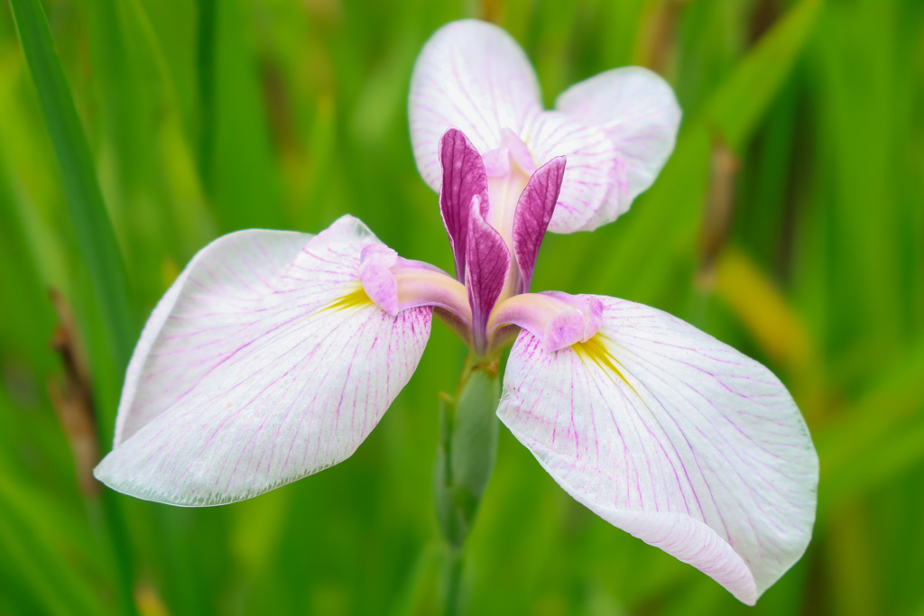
### Work out how far the iris flower is from the camera's viewpoint. In m, please.
The iris flower sits about 0.220m away.

### Which object lies further away from the lens, the white petal at (259,370) or pixel (478,84)?
Pixel (478,84) is more distant.

### Find the depth of pixel (221,274). In m, please.
Estimated at 0.233m.

### Find the depth of the dark purple petal with veining at (485,271). In m, please.
The dark purple petal with veining at (485,271) sits about 0.223m away.

### How far is the green sepal sheath from where the picture was taken? In m, please.
Approximately 0.230m.

### I need to know: is pixel (593,103) over 0.4m from the camera?
No.

### Guess how far pixel (607,368) is from the lens. In m, please.
The depth is 0.221m.

